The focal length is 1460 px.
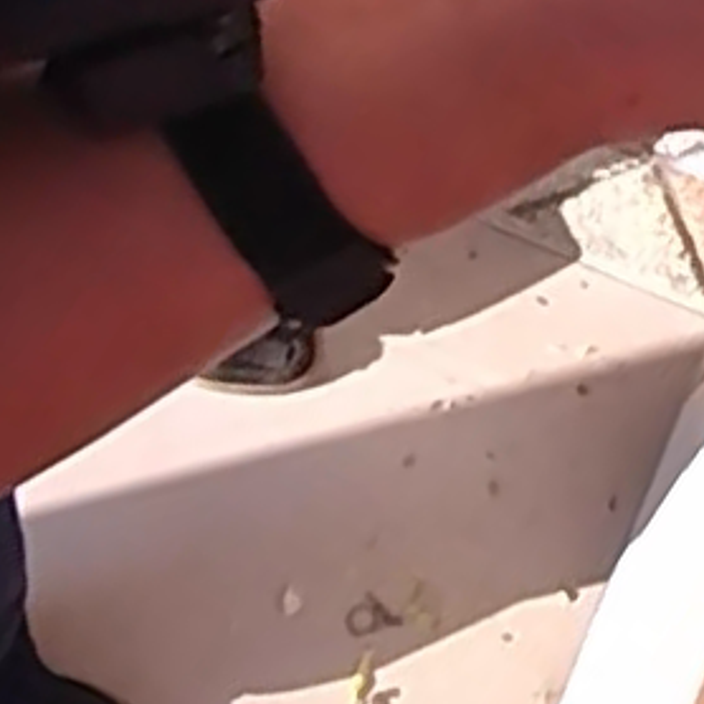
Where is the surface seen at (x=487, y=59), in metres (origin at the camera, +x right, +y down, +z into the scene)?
(0.026, -0.056, 0.282)

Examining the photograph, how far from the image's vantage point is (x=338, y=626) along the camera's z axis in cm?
114.6

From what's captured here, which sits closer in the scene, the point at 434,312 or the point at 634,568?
the point at 634,568

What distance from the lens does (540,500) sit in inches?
46.63

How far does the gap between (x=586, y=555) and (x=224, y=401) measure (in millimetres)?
316

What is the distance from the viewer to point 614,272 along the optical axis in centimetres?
124.1

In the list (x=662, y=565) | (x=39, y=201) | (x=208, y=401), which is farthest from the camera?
(x=208, y=401)

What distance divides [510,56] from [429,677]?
916 millimetres

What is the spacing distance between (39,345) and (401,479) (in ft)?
2.972

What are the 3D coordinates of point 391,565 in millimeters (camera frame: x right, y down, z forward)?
(32, 172, 1166)

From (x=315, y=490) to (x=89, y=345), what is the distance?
2.930 feet

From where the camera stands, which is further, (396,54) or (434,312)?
(434,312)

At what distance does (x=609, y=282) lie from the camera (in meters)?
1.235

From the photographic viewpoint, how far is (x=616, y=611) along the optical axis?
1.046 metres

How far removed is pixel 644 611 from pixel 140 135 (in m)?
0.826

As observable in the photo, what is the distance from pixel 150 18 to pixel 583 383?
3.186 ft

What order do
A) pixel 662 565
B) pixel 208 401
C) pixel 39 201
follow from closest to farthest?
pixel 39 201, pixel 662 565, pixel 208 401

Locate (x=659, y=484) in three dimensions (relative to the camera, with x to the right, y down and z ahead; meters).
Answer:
(0.227, 0.098, 1.076)

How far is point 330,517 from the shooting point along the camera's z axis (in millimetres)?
1173

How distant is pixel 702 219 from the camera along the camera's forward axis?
1.112m

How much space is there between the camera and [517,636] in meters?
1.156

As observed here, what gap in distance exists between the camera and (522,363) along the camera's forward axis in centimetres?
121.4
